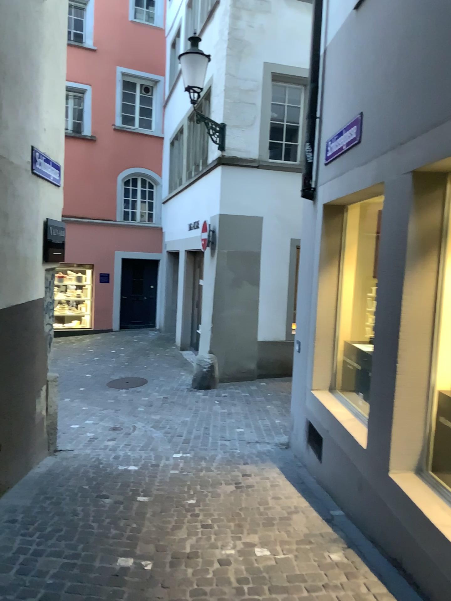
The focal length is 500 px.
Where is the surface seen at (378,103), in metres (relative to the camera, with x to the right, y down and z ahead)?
(0.99, -1.22, 3.21)

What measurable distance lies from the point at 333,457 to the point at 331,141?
8.29ft

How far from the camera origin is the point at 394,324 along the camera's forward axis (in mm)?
2916

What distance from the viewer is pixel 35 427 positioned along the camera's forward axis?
448cm

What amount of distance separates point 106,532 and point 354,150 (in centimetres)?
308

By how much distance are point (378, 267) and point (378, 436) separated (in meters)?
1.03

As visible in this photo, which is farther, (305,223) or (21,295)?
(305,223)

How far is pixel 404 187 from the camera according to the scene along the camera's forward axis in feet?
9.28

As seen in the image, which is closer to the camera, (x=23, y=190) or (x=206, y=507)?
(x=206, y=507)

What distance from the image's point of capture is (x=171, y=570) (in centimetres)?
270

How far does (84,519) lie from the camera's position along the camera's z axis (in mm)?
3330

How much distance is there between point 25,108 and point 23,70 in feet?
0.86

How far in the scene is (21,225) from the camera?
395 cm

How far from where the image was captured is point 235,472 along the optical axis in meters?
4.51

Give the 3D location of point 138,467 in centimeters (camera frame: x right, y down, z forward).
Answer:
(-79, 159, 458)

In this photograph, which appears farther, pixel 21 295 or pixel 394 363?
pixel 21 295

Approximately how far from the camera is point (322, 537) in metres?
3.08

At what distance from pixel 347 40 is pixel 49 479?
14.0 feet

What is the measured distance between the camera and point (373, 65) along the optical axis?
131 inches

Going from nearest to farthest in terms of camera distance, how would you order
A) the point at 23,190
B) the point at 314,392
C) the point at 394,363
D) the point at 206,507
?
1. the point at 394,363
2. the point at 206,507
3. the point at 23,190
4. the point at 314,392

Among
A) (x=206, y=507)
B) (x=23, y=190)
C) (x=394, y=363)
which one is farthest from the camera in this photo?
(x=23, y=190)

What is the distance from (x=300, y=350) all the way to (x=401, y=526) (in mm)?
2283

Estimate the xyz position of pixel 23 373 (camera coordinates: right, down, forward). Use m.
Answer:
(-1.65, 0.65, 4.09)
